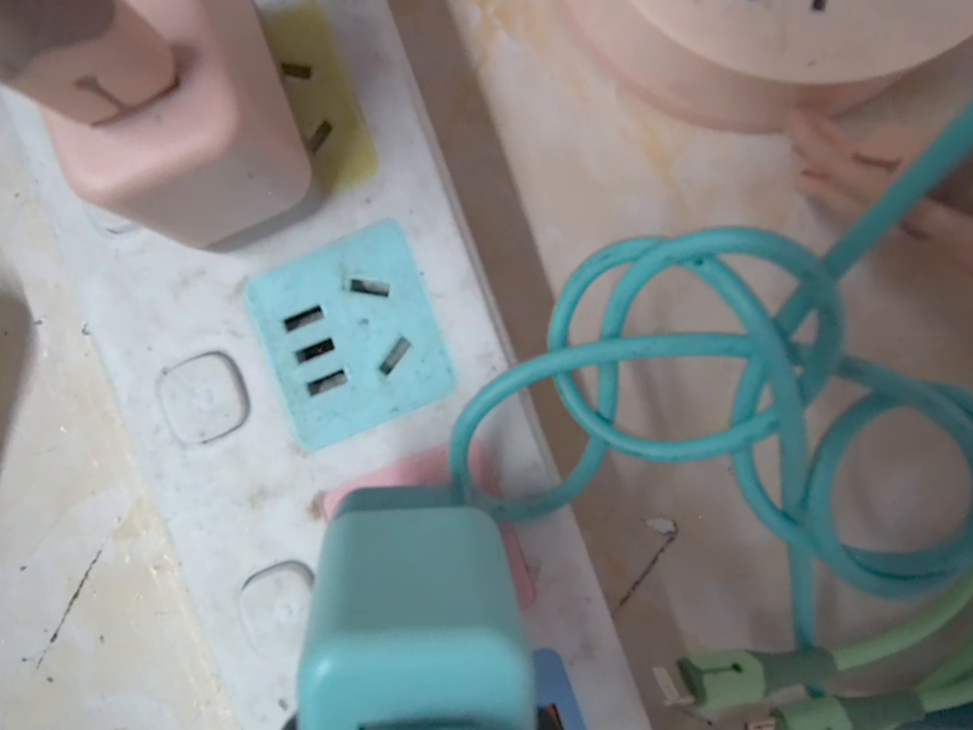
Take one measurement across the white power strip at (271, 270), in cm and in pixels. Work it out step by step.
Physical size ≈ 7.5 cm
Opposite edges: (93, 334), (456, 204)
Size in pixels = sqrt((456 - 93)^2 + (334 - 204)^2) = 386 px
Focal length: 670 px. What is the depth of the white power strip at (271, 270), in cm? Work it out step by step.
Depth = focal length * physical size / size in pixels = 670 * 7.5 / 386 = 13.0 cm
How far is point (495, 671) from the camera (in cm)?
7.1
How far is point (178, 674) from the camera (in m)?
0.167
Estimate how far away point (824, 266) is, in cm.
9.0
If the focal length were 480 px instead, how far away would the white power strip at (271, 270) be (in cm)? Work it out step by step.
Depth = focal length * physical size / size in pixels = 480 * 7.5 / 386 = 9.3 cm
